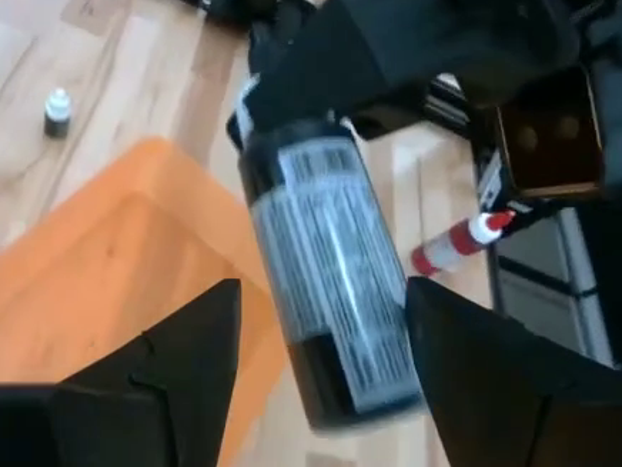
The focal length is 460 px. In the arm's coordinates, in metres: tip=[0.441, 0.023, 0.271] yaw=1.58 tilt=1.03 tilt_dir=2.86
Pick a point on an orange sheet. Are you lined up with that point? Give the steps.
Orange sheet: pixel (147, 237)
Going straight down, the gripper lands at: (328, 300)
Error right in the image ≈ -0.017 m
Error up in the image ≈ 0.163 m
Image right, in the arm's axes = (cos(yaw), sin(yaw)) = (cos(1.58), sin(1.58)) = (-0.009, 1.000)
Image up, in the arm's axes = (-sin(yaw), cos(yaw)) = (-1.000, -0.009)
Move = error right × image right + error up × image up = -0.017 × (-0.009, 1.000) + 0.163 × (-1.000, -0.009) = (-0.163, -0.018) m
Goal = tip + move = (0.441, 0.023) + (-0.163, -0.018) = (0.278, 0.005) m
Length of the move = √((-0.163)² + (-0.018)²) = 0.164 m
Lined up (within 0.02 m)? 0.164 ≥ 0.02, so no
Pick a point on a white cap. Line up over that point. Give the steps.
White cap: pixel (59, 100)
Going straight down, the gripper lands at: (328, 300)
Error right in the image ≈ -0.110 m
Error up in the image ≈ 0.238 m
Image right, in the arm's axes = (cos(yaw), sin(yaw)) = (cos(1.58), sin(1.58)) = (-0.009, 1.000)
Image up, in the arm's axes = (-sin(yaw), cos(yaw)) = (-1.000, -0.009)
Move = error right × image right + error up × image up = -0.110 × (-0.009, 1.000) + 0.238 × (-1.000, -0.009) = (-0.237, -0.112) m
Goal = tip + move = (0.441, 0.023) + (-0.237, -0.112) = (0.204, -0.089) m
Length of the move = √((-0.237)² + (-0.112)²) = 0.262 m
Lined up before moving (within 0.02 m)? 0.262 ≥ 0.02, so no
